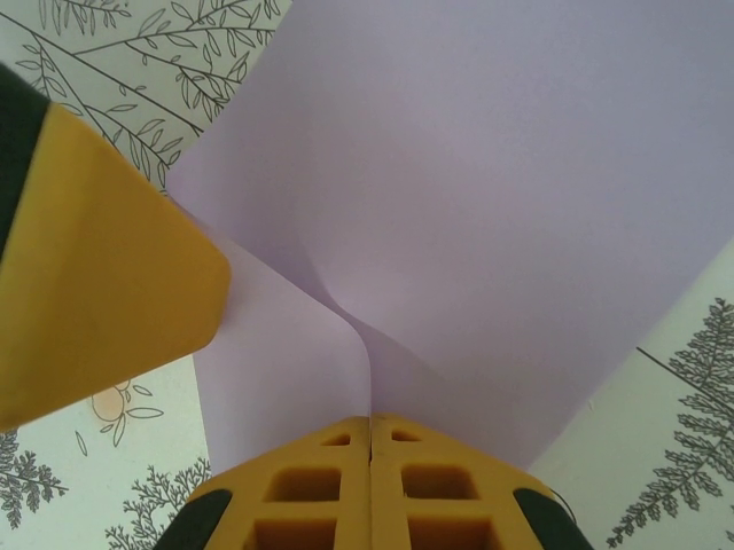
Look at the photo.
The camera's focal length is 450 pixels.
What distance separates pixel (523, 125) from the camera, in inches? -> 3.4
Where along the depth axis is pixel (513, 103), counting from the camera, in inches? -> 3.5
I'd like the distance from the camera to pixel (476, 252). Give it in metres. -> 0.090
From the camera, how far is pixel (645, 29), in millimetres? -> 83
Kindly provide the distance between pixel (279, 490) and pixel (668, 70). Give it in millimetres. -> 100
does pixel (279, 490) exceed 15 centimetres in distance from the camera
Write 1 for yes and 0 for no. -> 0
